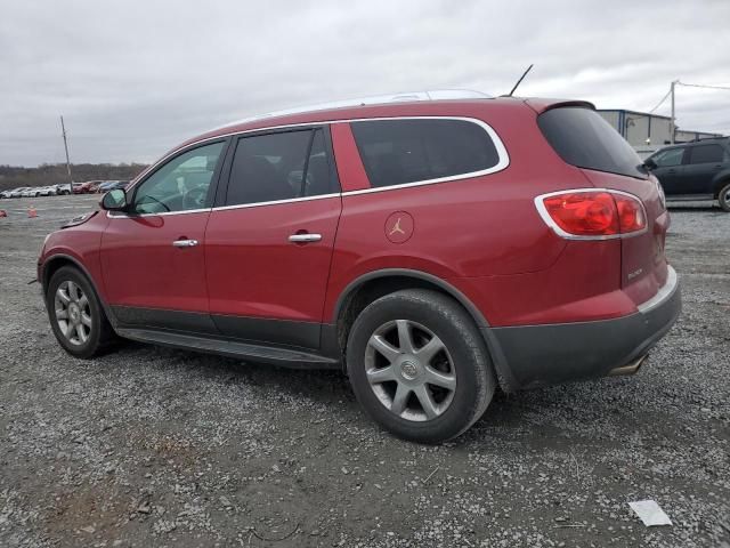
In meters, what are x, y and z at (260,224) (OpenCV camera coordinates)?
(-0.61, -0.29, 3.42)

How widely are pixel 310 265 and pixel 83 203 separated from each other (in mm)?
31833

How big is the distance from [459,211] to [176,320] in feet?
7.26

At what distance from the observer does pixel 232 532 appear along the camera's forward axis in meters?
2.42

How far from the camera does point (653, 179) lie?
10.7 ft

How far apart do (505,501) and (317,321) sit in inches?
53.1

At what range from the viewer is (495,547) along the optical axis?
2254mm

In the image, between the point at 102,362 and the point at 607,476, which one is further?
the point at 102,362

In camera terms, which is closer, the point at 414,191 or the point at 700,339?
the point at 414,191

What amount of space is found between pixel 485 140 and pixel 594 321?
39.1 inches

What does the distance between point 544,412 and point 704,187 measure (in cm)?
1195

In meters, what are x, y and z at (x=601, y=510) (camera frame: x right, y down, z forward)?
(0.98, 0.98, 2.43)

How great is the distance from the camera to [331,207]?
3.18m

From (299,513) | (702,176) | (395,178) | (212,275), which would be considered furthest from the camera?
(702,176)

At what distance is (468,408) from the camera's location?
111 inches

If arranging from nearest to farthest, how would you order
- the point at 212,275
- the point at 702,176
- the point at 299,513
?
the point at 299,513 < the point at 212,275 < the point at 702,176

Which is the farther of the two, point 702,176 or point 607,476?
point 702,176

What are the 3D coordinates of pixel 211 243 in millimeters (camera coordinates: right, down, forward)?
(-950, -187, 3639)

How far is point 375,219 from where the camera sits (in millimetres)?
2982

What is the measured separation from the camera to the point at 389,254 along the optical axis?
291 cm

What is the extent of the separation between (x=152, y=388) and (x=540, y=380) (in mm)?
2589

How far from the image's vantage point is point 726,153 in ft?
41.9

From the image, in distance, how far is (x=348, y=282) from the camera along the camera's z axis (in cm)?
308
